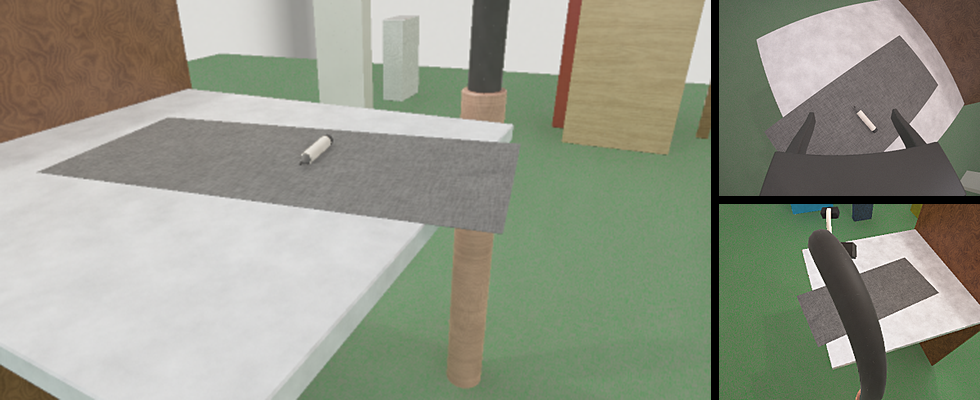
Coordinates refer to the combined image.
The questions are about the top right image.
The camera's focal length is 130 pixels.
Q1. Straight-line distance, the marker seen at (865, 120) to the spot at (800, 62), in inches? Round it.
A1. 12

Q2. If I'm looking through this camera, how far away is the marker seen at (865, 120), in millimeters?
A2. 419

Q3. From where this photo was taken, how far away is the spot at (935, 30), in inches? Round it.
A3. 21

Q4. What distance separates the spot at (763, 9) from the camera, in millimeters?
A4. 1190

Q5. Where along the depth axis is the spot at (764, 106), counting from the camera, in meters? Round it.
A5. 1.05

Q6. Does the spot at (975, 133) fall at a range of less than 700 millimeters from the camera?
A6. No

